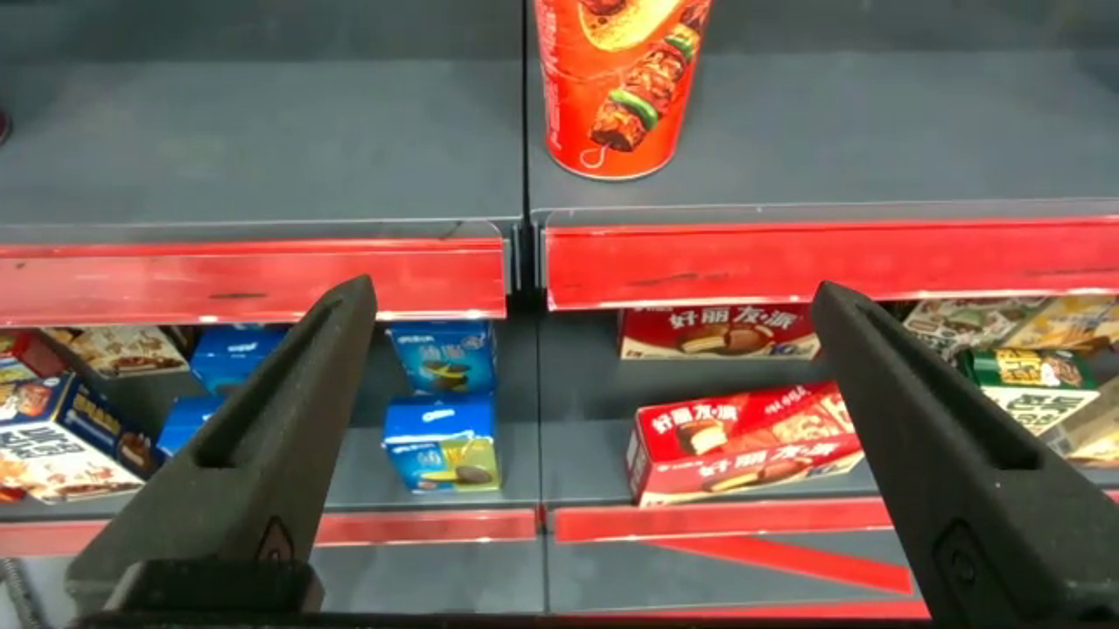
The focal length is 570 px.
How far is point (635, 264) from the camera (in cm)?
28.2
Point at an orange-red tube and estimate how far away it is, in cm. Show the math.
Position in the image: (611, 88)
Edges: (546, 89), (689, 89)
Size in the image = 689 - 546 = 143 px
Real size ~ 6.7 cm
Distance = focal length * real size / size in the image = 570 * 6.7 / 143 = 26.7 cm
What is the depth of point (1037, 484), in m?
0.073
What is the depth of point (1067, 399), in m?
0.510
